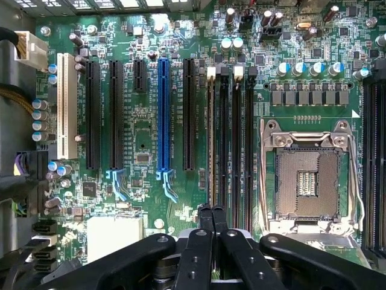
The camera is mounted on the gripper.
What's the depth of point (155, 121) in this frame, in inches? Digits only. 7.9
Guess how far the motherboard at pixel (145, 139) is from the lens. Measure in inches. Digits only. 7.9
What's the camera depth reading for point (113, 133), in inches? Digits only. 7.7
Distance of point (277, 20) from the lens, in inches? Digits only. 7.3
Give me the direct distance from the motherboard at pixel (145, 139) to point (155, 121). Measure in inches. Digits only. 0.7
How far away does point (44, 123) sit from the point where this was shot, in inches? Digits only. 8.0
How far is point (84, 29) from me, looking through this camera, in inches? Digits only. 8.0
For this image, determine the depth of point (114, 71). Measure in inches. Digits only. 7.6
